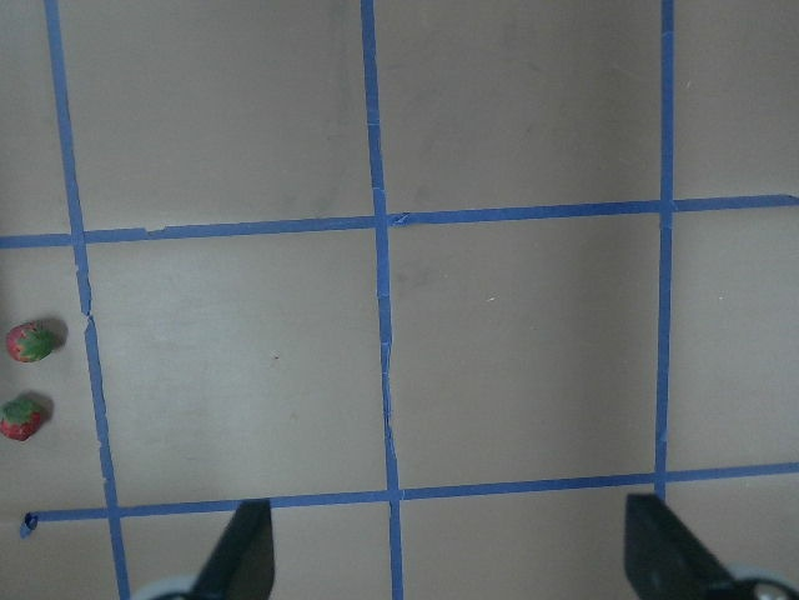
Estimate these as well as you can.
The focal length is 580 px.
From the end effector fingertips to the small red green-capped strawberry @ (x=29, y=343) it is 419 mm.
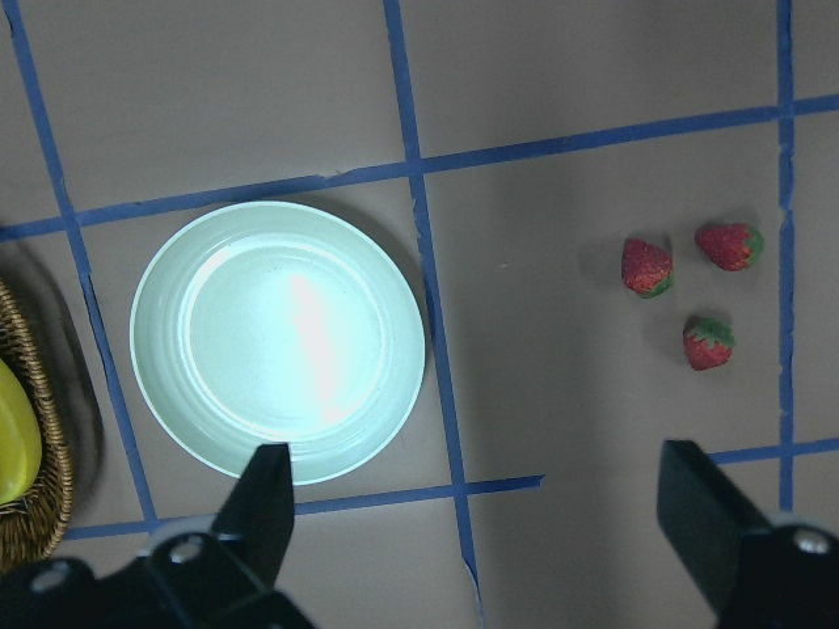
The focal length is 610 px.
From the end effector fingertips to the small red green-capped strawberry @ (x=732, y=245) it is 296 mm.
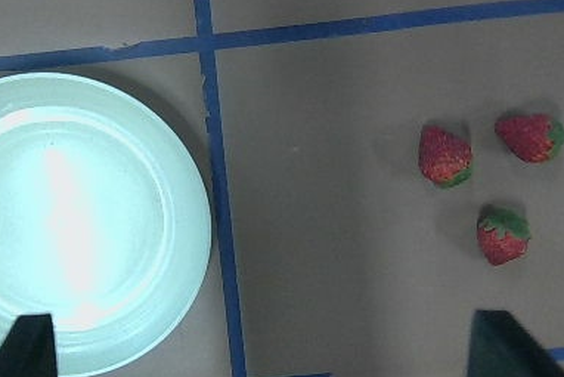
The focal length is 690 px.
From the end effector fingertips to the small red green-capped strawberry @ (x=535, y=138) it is 321 mm.
